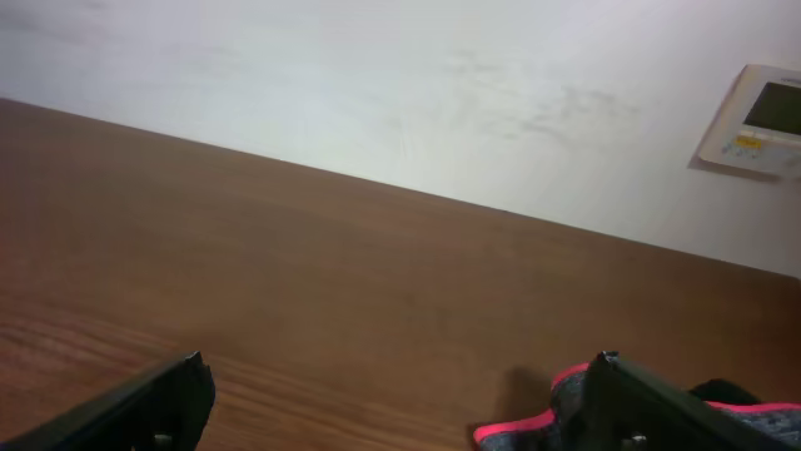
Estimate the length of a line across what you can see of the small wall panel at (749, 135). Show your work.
True size ~ 15.0 cm
Opposite edges: (749, 65), (749, 176)
Size in the image = 176 - 65 = 111 px
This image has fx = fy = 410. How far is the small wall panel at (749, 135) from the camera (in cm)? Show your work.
Depth = focal length * true size / size in the image = 410 * 15.0 / 111 = 55.4 cm
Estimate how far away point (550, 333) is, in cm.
39.2
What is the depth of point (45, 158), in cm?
51.3
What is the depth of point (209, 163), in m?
0.584
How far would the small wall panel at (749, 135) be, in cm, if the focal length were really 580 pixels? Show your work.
Depth = focal length * true size / size in the image = 580 * 15.0 / 111 = 78.4 cm
